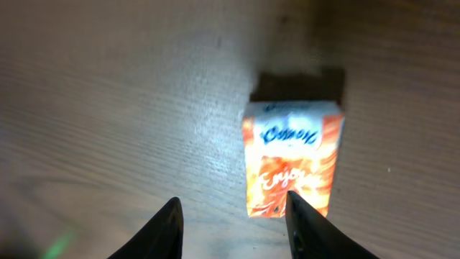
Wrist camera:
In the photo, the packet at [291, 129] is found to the right of the gripper.
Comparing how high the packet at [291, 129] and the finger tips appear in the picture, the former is higher.
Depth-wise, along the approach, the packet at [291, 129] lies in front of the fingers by 1.7 in.
